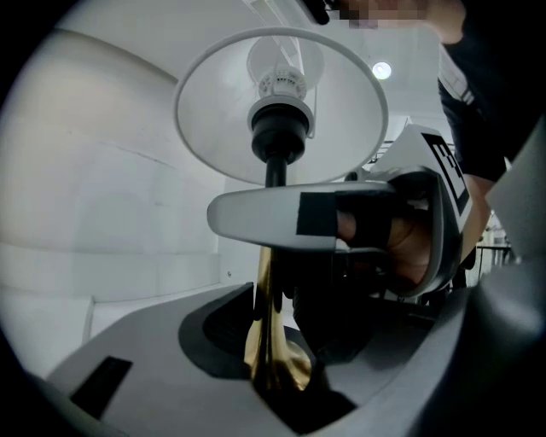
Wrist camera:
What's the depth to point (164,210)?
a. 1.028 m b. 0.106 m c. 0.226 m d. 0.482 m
c.
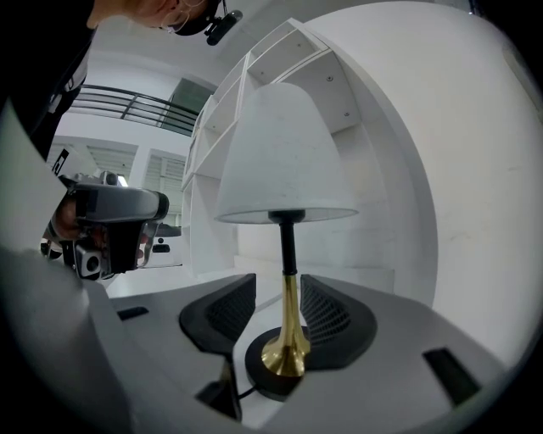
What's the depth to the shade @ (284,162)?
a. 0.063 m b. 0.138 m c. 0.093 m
c.
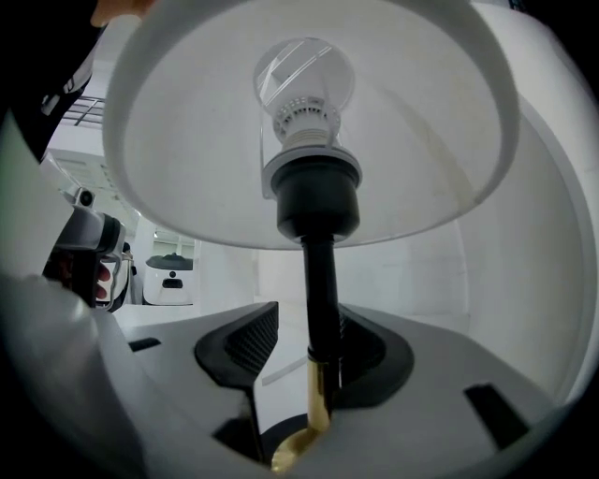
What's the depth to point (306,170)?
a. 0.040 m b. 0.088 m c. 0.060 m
b.
